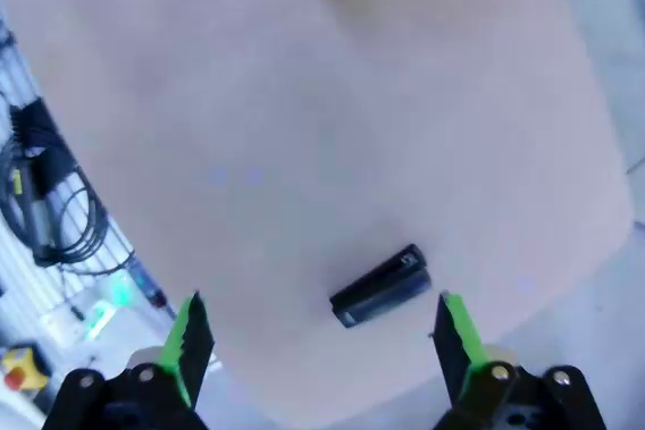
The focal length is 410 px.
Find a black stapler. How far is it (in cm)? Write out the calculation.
Location: (380, 286)
Edge pixels: (340, 319), (425, 262)
Span in the image = √((425 - 340)² + (319 - 262)²) = 102 px
Real span ≈ 11.2 cm
Depth = focal length · real span / span in the image = 410 · 11.2 / 102 = 45.0 cm
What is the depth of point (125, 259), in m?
0.608
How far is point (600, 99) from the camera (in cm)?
43.3
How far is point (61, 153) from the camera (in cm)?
54.9
